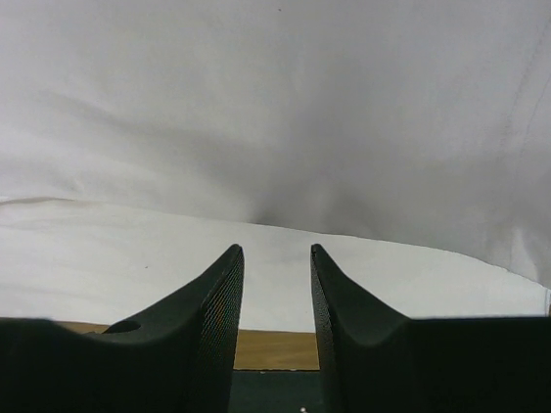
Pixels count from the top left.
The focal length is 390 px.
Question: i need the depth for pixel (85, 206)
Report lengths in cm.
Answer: 19.8 centimeters

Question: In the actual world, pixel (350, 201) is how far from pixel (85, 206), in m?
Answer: 0.133 meters

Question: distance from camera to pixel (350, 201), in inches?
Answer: 6.4 inches

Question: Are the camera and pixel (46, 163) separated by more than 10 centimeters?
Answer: yes

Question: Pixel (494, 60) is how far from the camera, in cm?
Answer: 10.9 centimeters

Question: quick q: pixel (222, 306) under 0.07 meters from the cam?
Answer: no

